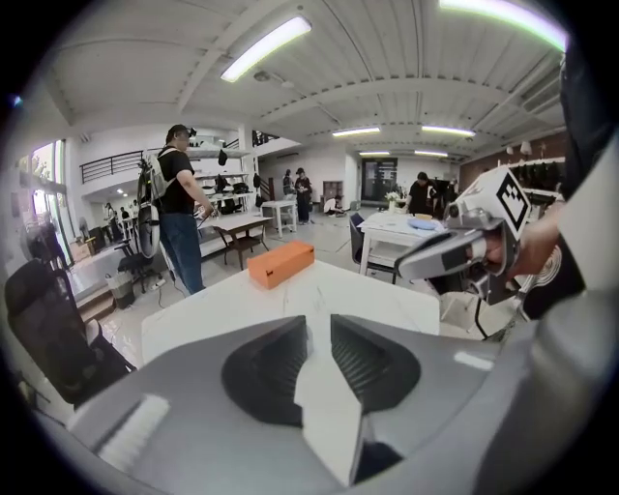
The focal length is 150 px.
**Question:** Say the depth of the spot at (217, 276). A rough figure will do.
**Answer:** ~6 feet.

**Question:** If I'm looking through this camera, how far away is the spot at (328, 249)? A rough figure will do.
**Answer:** ~8 feet.

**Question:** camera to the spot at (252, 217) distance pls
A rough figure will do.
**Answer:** ~7 feet.

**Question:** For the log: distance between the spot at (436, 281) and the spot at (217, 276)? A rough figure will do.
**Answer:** ~7 feet.

